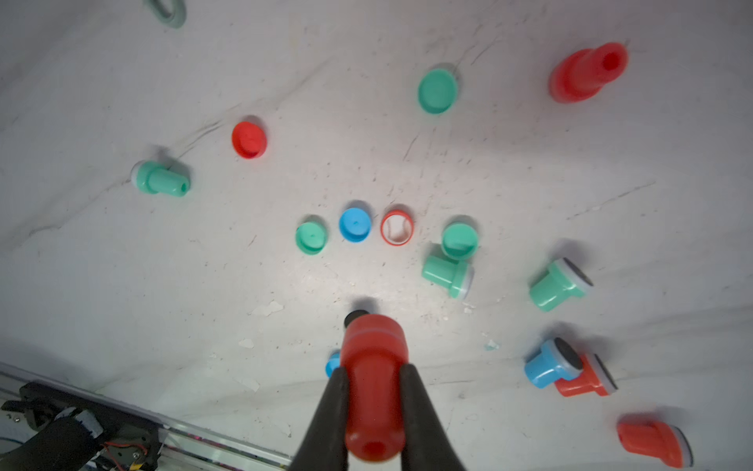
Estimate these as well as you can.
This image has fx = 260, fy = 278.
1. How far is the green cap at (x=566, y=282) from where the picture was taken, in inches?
7.1 in
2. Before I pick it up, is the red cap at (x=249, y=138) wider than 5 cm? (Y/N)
N
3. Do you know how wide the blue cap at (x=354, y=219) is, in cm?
2.6 cm
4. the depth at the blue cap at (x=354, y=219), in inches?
8.4 in
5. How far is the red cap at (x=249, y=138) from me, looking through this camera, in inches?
8.4 in
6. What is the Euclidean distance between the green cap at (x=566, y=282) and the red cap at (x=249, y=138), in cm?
25.5 cm
